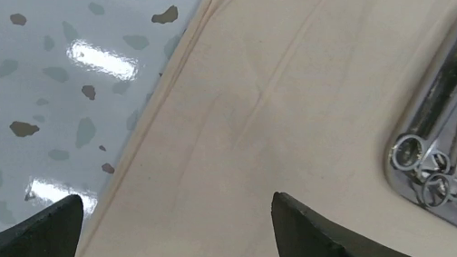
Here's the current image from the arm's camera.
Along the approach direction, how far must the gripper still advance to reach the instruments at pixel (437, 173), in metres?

approximately 0.082 m

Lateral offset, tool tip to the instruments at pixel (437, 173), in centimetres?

right: 19.8 cm

